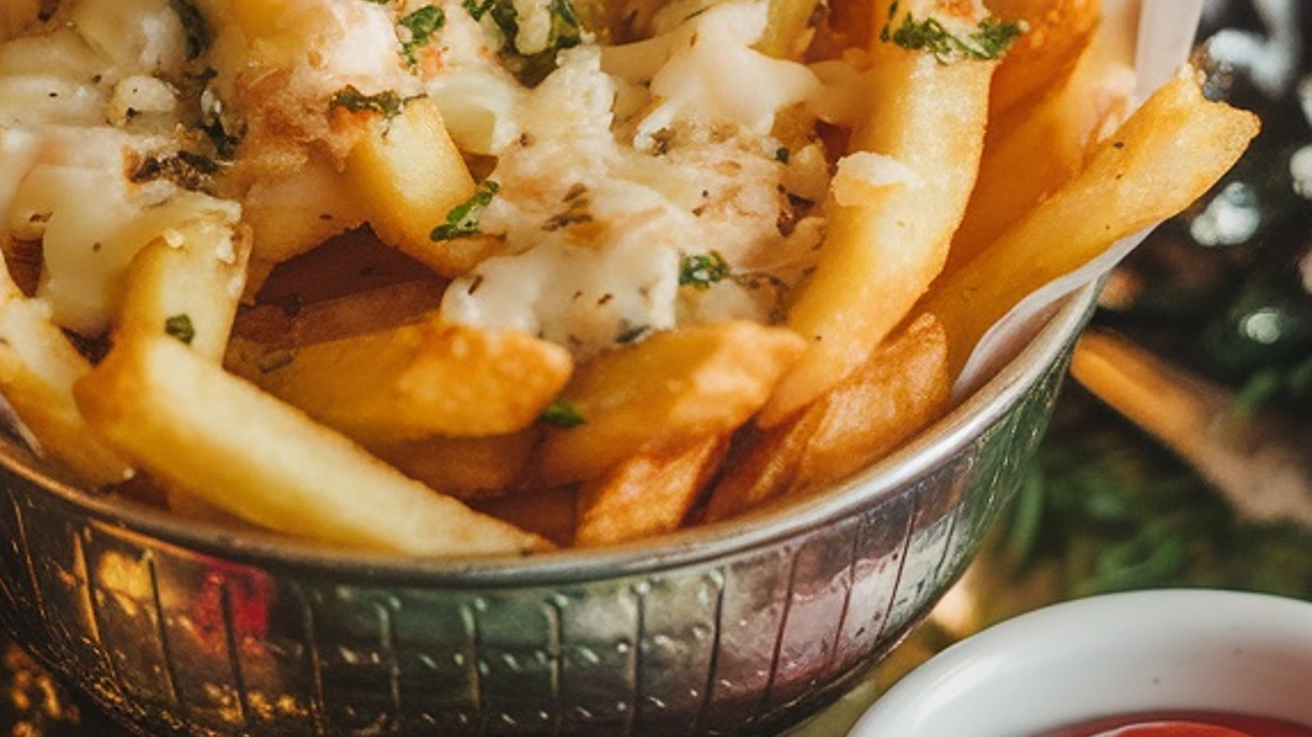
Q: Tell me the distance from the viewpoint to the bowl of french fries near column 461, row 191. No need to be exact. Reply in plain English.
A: 18 inches.
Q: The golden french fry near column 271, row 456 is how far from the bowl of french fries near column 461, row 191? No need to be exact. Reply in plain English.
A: About 2 inches apart.
